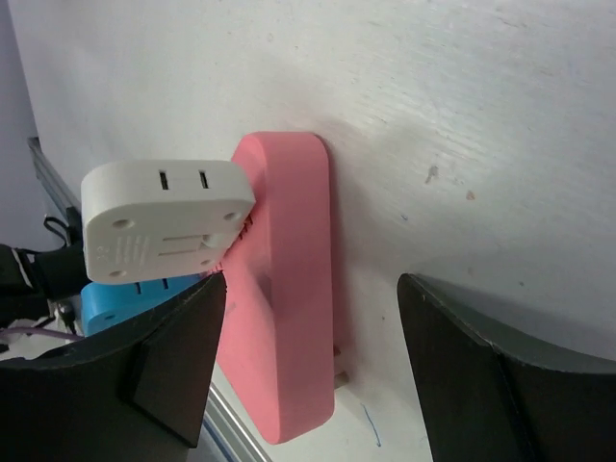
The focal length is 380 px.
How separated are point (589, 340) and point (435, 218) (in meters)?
0.06

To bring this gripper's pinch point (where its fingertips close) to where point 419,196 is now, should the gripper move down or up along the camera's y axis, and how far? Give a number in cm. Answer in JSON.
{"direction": "up", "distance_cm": 3.2}

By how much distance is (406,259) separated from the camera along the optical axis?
0.15 metres

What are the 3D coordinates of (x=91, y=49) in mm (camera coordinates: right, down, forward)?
(-193, -162, 322)

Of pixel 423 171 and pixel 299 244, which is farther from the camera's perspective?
pixel 299 244

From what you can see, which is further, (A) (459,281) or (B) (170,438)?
(A) (459,281)

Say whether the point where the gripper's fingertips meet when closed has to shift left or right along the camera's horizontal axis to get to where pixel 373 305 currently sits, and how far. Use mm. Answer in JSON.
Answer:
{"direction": "right", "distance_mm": 27}

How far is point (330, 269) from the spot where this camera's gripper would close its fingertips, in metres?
0.02

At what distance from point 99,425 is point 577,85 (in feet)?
0.42

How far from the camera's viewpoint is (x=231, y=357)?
19.7 cm

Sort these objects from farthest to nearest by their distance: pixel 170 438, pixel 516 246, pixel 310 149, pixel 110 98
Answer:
pixel 110 98
pixel 310 149
pixel 516 246
pixel 170 438

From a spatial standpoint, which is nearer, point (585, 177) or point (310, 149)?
point (585, 177)

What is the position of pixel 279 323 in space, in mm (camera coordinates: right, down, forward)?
(-15, 35, 154)

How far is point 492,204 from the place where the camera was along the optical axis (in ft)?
0.39

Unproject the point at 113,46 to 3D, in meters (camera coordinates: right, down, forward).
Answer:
(-0.156, -0.147, 0.288)

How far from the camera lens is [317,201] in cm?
15.5

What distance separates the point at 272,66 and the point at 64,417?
6.08 inches

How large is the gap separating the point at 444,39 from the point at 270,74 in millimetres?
85

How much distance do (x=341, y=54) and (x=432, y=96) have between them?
42 millimetres

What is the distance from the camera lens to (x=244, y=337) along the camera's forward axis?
0.586 feet

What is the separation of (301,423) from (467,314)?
103 millimetres

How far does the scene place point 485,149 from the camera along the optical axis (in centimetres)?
11.4

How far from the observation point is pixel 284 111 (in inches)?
6.79

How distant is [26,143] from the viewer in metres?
0.62

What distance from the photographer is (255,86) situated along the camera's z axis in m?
0.18

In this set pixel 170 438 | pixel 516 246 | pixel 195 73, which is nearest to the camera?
pixel 170 438

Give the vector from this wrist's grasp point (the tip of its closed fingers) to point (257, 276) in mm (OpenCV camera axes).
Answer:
(-23, -1, 8)
